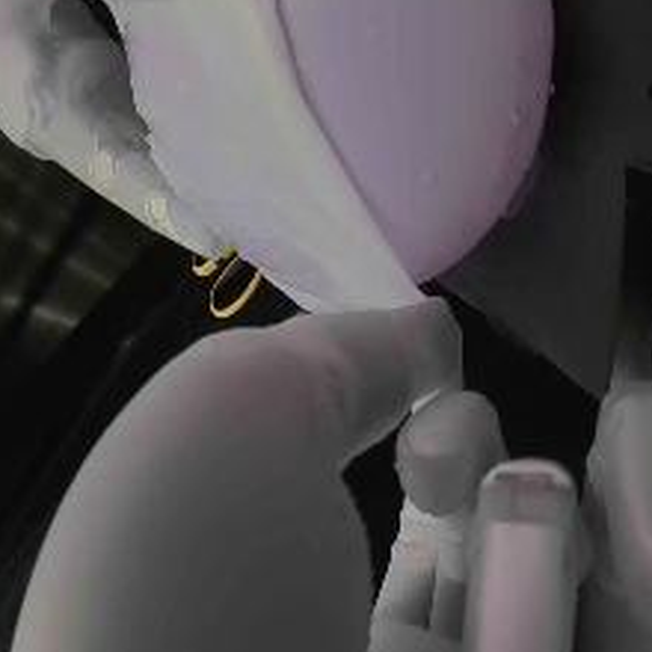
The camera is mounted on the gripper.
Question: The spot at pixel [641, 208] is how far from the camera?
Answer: Close to 144 mm.

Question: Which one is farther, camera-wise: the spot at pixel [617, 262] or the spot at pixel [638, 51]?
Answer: Looks like the spot at pixel [617, 262].

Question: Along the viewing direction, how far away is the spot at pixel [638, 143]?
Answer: Close to 134 mm.

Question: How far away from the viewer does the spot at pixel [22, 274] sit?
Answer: It's roughly 976 mm from the lens.

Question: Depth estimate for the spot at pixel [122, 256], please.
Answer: Approximately 1133 mm.

